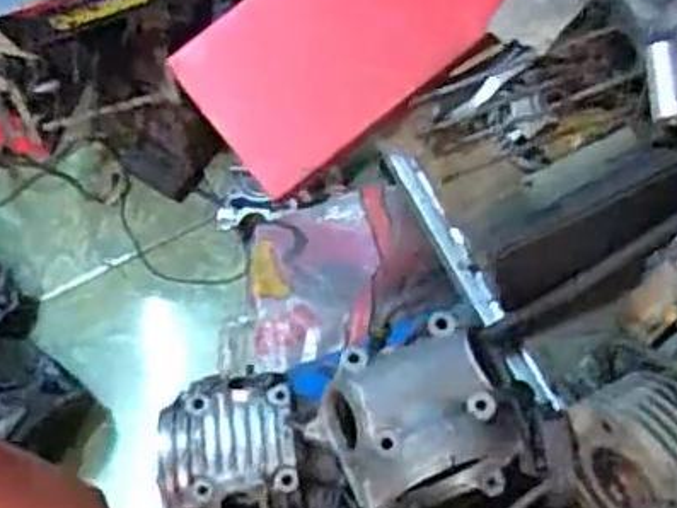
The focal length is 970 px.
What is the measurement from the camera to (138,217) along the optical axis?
4.939 feet

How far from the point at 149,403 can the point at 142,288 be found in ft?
0.542

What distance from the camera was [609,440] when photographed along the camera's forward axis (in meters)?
0.588

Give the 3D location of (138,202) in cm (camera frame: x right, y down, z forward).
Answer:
(-30.4, -7.9, 150.7)

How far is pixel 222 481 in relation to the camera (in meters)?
0.707

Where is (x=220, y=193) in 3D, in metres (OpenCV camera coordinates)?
(-0.169, -0.087, 1.421)

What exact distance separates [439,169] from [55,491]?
1.548 ft

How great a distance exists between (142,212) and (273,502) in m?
0.859

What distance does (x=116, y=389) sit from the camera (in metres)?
1.409

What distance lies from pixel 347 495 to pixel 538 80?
1.260 ft

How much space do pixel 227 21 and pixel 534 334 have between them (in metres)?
0.423

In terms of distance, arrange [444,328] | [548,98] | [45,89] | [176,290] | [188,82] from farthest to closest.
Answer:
[176,290] → [45,89] → [188,82] → [548,98] → [444,328]

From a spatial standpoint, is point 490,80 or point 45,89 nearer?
point 490,80

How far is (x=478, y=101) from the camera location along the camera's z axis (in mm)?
857

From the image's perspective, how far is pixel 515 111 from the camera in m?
0.842

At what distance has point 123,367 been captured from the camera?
4.633 ft

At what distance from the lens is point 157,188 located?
58.09 inches

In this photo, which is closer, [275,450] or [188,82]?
[275,450]

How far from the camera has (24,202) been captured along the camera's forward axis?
1.481 meters

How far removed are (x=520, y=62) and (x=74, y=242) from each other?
0.837 metres

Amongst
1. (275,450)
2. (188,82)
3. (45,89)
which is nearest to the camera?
(275,450)

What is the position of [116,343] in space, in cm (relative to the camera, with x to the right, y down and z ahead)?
(-31.9, 13.0, 141.9)
